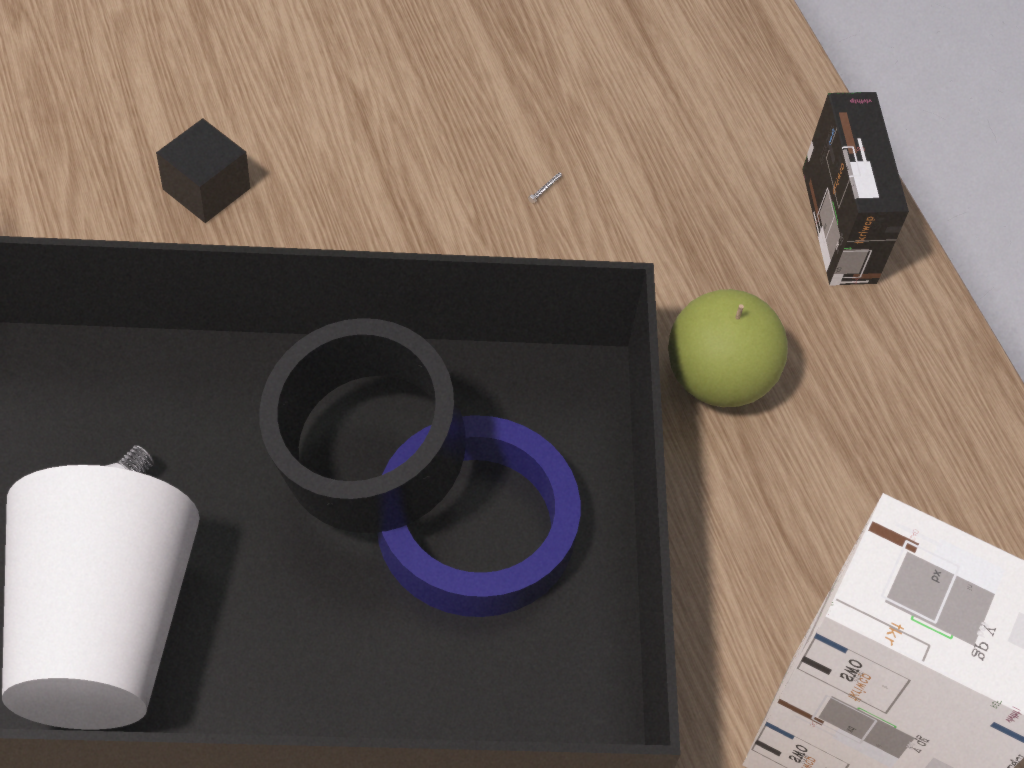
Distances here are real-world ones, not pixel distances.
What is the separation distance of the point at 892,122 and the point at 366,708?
1330 mm

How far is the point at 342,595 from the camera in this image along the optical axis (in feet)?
2.648

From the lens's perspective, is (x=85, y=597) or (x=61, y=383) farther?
(x=61, y=383)

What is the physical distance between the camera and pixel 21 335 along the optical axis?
0.874 m

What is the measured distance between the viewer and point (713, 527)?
84.4cm

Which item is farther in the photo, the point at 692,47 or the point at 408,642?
the point at 692,47

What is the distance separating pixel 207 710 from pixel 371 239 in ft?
0.950

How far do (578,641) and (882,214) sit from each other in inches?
11.15

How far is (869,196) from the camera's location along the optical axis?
88.0cm

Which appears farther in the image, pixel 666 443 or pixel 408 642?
pixel 666 443

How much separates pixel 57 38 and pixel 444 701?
19.00 inches

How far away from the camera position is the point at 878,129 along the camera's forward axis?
906 millimetres

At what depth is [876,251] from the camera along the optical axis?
906 mm

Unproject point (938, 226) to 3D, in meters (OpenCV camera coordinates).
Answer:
(0.478, -0.177, 1.837)

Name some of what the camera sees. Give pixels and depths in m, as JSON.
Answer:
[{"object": "cup", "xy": [90, 592], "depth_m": 0.713}]

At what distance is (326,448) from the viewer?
2.790 ft

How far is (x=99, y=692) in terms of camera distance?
0.710 metres

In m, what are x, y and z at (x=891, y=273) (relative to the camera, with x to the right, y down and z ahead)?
(0.218, -0.063, 0.939)
